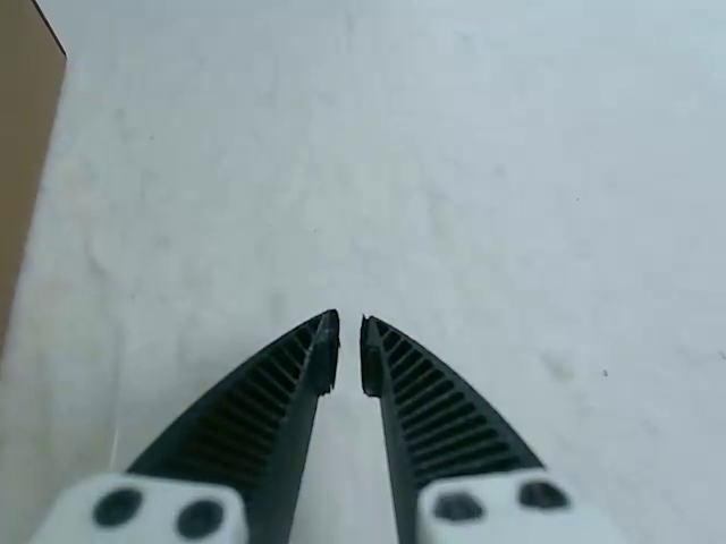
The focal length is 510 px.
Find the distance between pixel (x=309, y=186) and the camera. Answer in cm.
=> It's roughly 21.0 cm from the lens.
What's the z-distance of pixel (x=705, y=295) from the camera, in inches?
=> Around 7.6 in.
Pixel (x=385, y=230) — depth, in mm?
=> About 202 mm.
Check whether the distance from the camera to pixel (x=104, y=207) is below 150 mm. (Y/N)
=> N
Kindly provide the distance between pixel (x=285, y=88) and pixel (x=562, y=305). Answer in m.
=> Straight line: 0.153 m.
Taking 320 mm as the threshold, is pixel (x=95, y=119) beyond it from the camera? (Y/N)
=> N
